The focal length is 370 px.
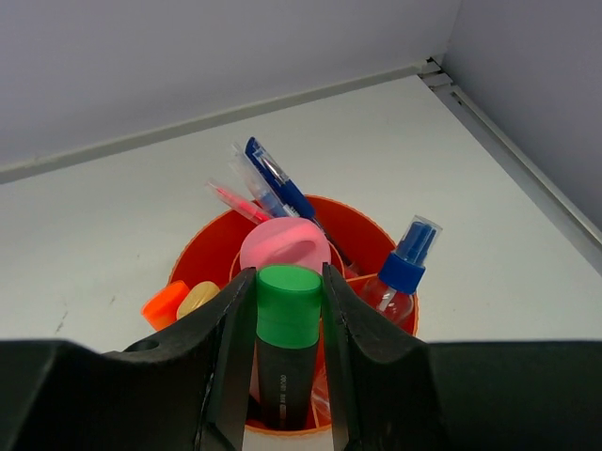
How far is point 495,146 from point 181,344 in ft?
1.517

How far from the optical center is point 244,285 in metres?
0.122

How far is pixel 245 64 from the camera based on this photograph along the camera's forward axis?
0.447 metres

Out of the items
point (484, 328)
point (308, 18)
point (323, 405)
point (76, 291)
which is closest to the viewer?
point (323, 405)

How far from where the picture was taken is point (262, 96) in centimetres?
48.9

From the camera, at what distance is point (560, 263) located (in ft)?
1.095

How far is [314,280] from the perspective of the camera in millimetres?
142

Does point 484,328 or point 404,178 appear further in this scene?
point 404,178

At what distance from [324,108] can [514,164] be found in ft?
0.765

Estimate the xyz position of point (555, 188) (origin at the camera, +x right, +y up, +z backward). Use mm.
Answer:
(278, 44, -405)

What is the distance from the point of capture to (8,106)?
390 millimetres

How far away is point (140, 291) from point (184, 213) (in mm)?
89

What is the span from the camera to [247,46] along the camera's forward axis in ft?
1.413

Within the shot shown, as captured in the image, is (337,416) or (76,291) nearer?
(337,416)

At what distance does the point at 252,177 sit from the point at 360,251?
0.094 m

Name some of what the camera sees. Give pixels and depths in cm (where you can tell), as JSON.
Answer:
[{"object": "pink knob", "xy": [284, 247], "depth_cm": 16.5}, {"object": "orange cup", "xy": [200, 253], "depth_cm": 24.4}, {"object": "black-bodied highlighter", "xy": [282, 377], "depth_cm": 15.7}, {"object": "clear tube", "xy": [406, 257]}]

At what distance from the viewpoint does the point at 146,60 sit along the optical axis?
1.320ft

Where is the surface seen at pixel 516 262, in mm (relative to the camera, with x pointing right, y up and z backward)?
(195, -31, -335)
